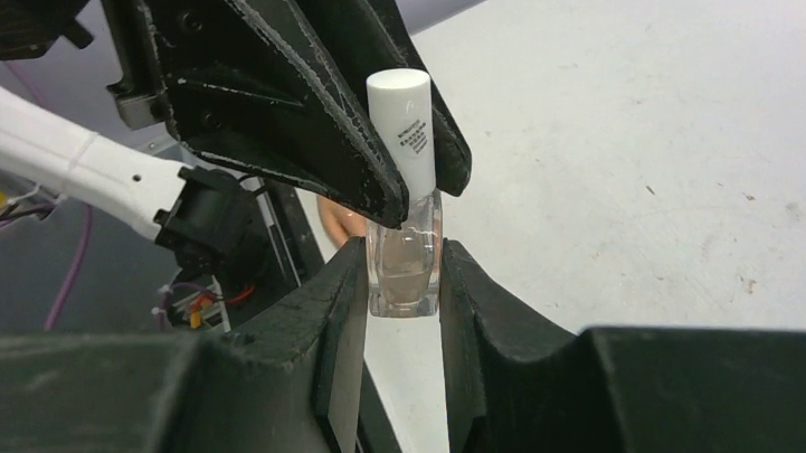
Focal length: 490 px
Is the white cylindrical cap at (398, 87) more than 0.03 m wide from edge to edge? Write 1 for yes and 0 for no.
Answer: 0
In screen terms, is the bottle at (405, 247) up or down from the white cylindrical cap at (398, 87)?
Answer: down
